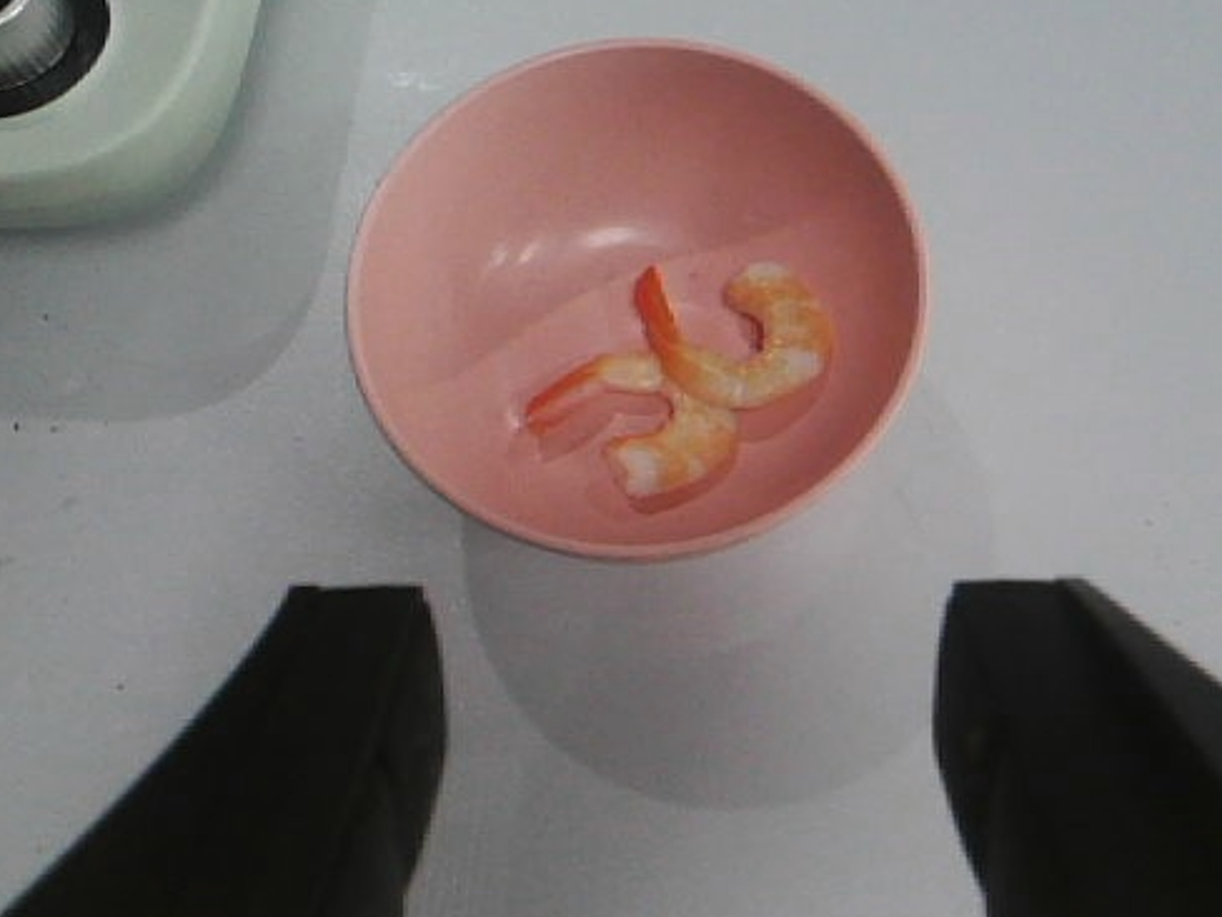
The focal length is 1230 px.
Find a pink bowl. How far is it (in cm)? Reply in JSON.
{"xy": [599, 161], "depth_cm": 33.0}
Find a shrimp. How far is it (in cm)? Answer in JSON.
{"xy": [765, 291], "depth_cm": 32.8}
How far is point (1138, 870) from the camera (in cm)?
8.1
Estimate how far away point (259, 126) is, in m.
0.378
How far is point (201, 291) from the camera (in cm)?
35.5
